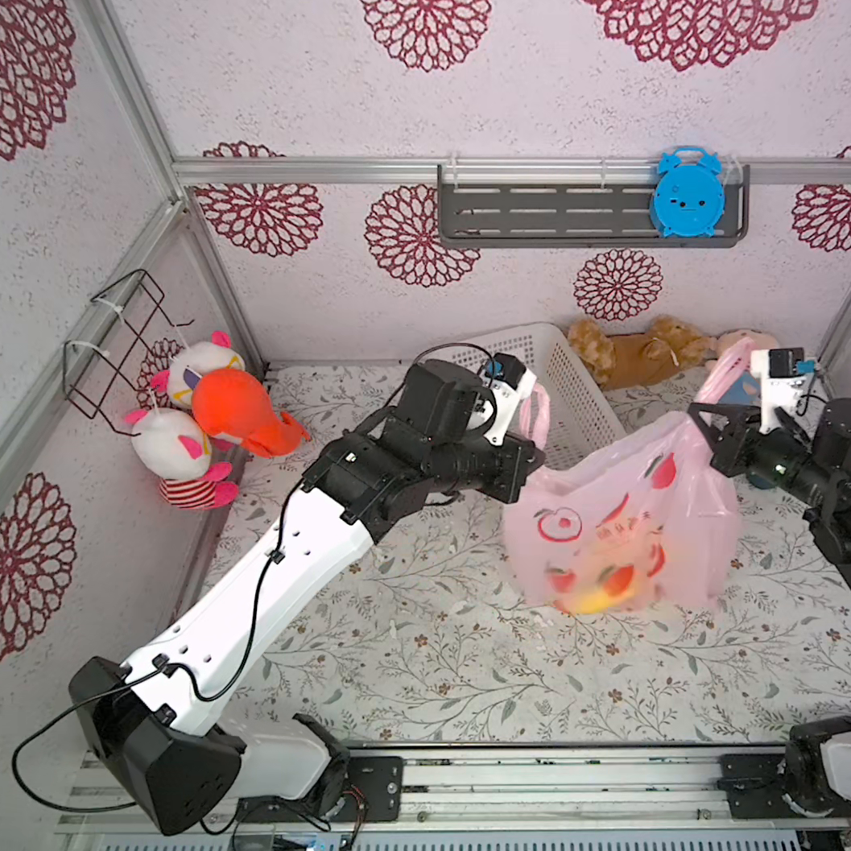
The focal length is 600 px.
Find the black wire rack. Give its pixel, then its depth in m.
(97, 373), 0.769 m
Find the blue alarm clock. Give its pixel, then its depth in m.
(688, 201), 0.916 m
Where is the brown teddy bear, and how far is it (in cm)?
(671, 344), 113.6 cm
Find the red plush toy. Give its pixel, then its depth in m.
(241, 406), 0.888 m
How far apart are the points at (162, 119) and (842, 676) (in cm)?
128.2
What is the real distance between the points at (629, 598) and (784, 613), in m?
0.255
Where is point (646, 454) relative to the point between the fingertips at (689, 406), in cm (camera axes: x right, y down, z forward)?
-5.1, 6.0, 0.8
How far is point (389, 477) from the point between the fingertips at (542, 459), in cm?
26.4
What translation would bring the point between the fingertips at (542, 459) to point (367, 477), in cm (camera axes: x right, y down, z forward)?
-15.0, 0.0, -22.6
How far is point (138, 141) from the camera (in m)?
0.885
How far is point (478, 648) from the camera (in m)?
0.871
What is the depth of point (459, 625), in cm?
89.8
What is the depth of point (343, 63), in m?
0.844
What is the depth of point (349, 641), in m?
0.880
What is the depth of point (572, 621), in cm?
89.9
